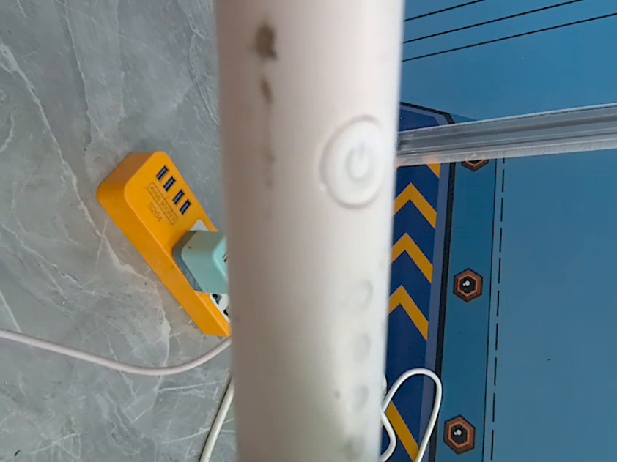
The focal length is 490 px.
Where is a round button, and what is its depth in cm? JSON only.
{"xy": [357, 151], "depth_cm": 6.0}
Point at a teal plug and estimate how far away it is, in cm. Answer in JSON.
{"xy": [201, 251], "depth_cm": 34.8}
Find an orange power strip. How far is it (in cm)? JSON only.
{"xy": [152, 206], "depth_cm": 35.1}
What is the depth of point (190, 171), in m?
0.422
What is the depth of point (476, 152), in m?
0.780
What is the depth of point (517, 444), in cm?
64.9
